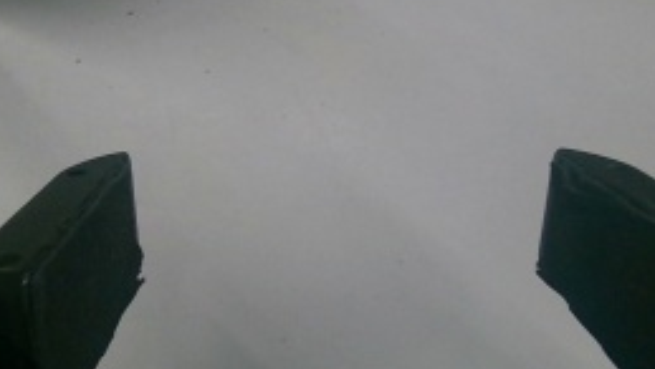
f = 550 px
Check whether the distance from the camera to point column 519, row 102 exceeds 10 centimetres.
Answer:
Yes.
Looking from the camera, how much further away is point column 555, row 26 than point column 84, row 114? No need to be exact. Say it as you would aloud.
Answer:
Eleven centimetres.
Tell me: point column 231, row 125 or point column 59, row 203, which is nearer the camera?
Answer:
Point column 59, row 203.
What is the distance between the camera and point column 266, row 99? No need to be exact. Say it as you would aloud.
Answer:
Nineteen centimetres.
How far does the camera sit from point column 31, row 180? No need to be exact. Say it as you would aloud.
Answer:
Fifteen centimetres.
